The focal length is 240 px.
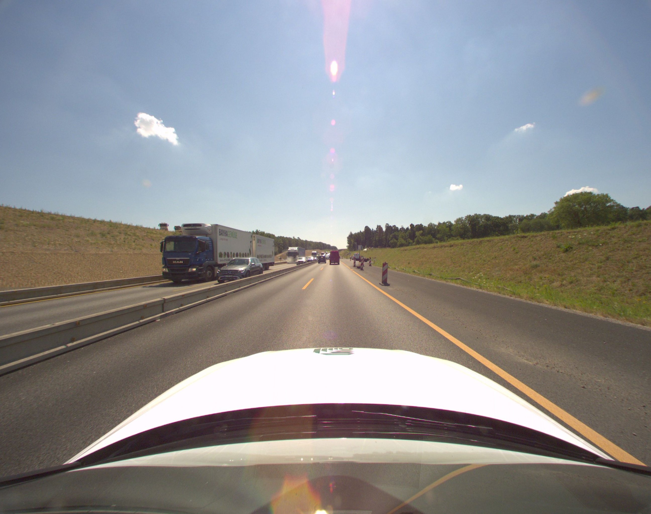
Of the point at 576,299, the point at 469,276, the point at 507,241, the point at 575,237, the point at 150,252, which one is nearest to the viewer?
the point at 576,299

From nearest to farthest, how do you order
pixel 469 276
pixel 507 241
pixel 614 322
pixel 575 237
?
1. pixel 614 322
2. pixel 575 237
3. pixel 469 276
4. pixel 507 241

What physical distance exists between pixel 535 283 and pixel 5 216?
69129mm

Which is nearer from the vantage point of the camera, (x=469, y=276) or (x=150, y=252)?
(x=469, y=276)

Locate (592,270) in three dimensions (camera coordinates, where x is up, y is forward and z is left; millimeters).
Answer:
(-619, 10443, -11268)

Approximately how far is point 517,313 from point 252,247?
73.8 feet

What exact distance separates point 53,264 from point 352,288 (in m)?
42.8

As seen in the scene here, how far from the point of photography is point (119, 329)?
505cm

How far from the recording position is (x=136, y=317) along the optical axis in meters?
5.62

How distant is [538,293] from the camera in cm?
1020

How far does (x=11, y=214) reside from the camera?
41.0 m

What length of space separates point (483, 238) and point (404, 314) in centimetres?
2262

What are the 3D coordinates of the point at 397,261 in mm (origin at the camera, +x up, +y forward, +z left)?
(-908, 40766, -11269)

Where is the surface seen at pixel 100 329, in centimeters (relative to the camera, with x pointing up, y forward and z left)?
(-143, 475, 447)

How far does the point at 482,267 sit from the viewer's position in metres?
17.6

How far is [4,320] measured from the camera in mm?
6367

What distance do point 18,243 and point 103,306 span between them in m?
41.7

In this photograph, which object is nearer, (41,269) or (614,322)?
(614,322)

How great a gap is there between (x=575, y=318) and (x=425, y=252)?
94.9ft

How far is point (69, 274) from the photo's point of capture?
32.1 meters

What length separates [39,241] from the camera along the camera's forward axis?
3885 cm

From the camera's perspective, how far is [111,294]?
37.3 ft

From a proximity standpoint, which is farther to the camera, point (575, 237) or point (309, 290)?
point (575, 237)
